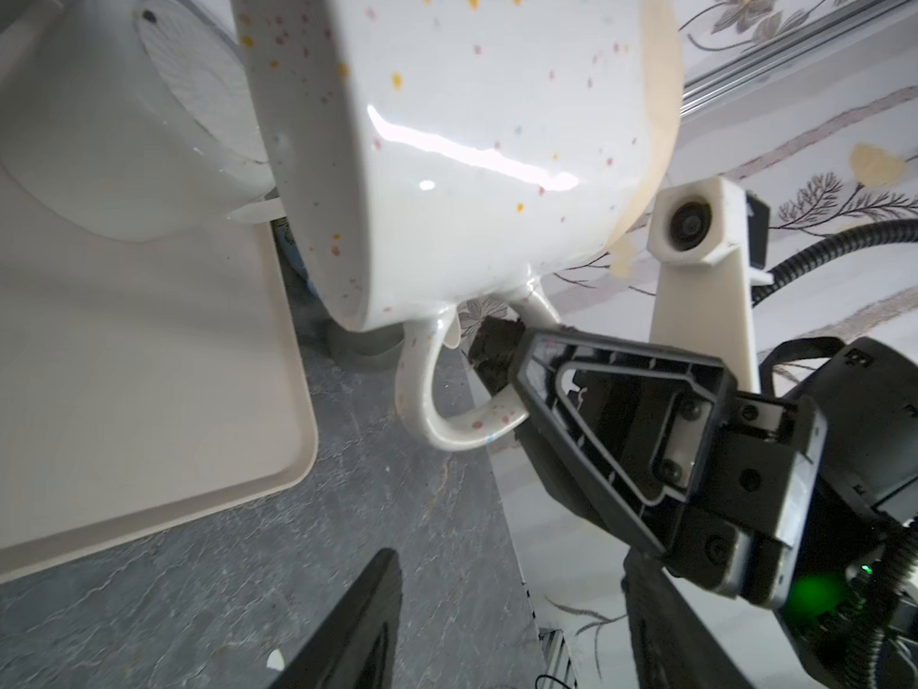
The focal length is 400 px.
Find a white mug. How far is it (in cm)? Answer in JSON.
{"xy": [122, 127], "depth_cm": 16.6}
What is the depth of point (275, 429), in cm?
26.6
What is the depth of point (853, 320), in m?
0.616
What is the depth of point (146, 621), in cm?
17.4
